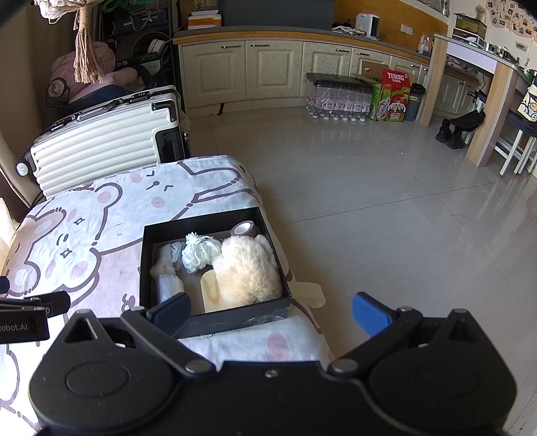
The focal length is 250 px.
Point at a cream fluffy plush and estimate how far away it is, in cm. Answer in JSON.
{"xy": [245, 268], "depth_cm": 32.1}
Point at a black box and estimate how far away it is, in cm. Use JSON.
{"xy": [157, 235], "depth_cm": 39.6}
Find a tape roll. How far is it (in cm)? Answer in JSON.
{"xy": [247, 227], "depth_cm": 42.1}
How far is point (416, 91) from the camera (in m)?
1.320
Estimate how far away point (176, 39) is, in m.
0.935
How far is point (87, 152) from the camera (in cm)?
51.2
